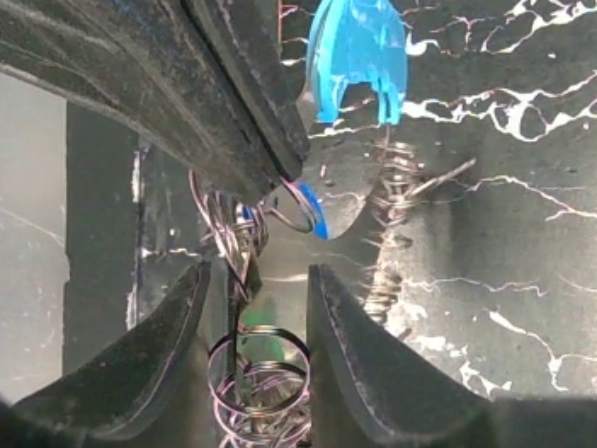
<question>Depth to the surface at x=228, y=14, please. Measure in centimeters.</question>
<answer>About 9.6 cm.</answer>
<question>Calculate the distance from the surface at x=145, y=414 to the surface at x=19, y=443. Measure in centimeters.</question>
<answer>About 2.9 cm.</answer>
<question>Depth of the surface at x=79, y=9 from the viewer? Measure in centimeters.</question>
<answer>About 8.3 cm.</answer>
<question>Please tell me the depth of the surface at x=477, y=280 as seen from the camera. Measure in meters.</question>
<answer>About 0.352 m.</answer>
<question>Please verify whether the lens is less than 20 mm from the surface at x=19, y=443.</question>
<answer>Nope.</answer>
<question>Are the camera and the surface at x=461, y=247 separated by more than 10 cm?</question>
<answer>Yep.</answer>
